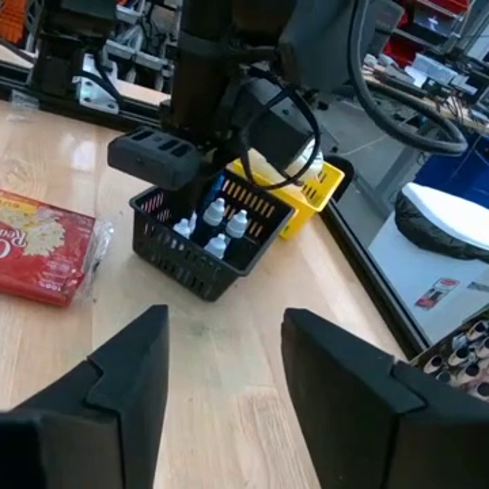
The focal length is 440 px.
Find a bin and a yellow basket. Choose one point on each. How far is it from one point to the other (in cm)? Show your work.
Bin: at (443, 238), depth ~ 147.8 cm
Yellow basket: at (307, 198), depth ~ 50.4 cm
Offset across the image ~ 74.3 cm
Depth offset = 147.8 - 50.4 = 97.4 cm
Straight-line distance = sqrt(offset across the image**2 + depth offset**2) = sqrt(74.3**2 + 97.4**2) = 122.5 cm
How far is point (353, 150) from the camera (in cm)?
346.4
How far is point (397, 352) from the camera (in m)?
0.416
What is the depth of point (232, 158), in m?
0.340
